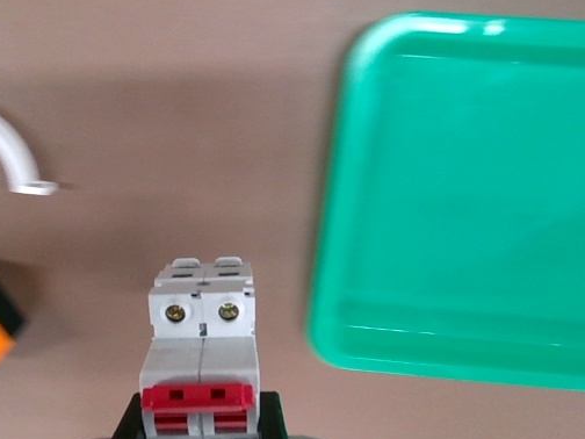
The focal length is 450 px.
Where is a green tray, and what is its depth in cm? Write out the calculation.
Pixel: (463, 202)
Edge pixels: (454, 379), (473, 15)
Apparent size = √((473 - 454)² + (379 - 15)²) = 364 px
Physical size ≈ 27.0 cm
Depth = focal length × physical size / apparent size = 450 × 27.0 / 364 = 33.4 cm
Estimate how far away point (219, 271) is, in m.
0.174
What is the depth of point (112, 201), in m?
0.354
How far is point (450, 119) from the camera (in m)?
0.313
